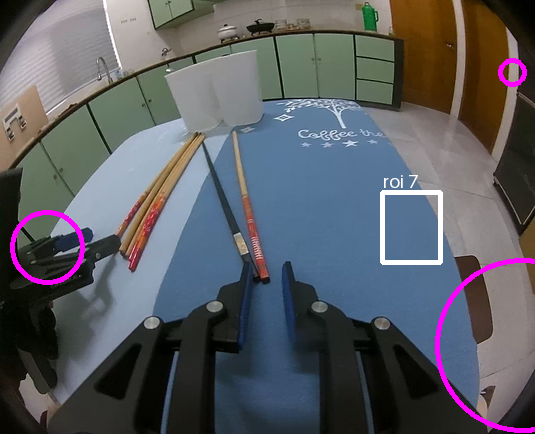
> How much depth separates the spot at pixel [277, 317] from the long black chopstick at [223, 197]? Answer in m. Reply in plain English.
Estimated 0.079 m.
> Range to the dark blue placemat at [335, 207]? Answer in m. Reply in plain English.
0.164 m, roughly.
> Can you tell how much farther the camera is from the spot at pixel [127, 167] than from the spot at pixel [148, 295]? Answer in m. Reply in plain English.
The spot at pixel [127, 167] is farther by 0.171 m.
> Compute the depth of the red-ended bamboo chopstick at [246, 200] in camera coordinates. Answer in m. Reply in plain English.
0.182 m.
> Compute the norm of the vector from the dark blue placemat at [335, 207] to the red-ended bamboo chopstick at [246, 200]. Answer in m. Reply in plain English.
My estimate is 0.077 m.
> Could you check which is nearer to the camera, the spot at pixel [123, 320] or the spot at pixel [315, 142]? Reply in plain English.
Closer: the spot at pixel [123, 320]
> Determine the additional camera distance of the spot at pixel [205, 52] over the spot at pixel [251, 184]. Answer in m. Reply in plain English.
1.399 m more distance.
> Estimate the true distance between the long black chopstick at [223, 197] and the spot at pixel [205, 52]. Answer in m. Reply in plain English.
That's roughly 2.355 m.
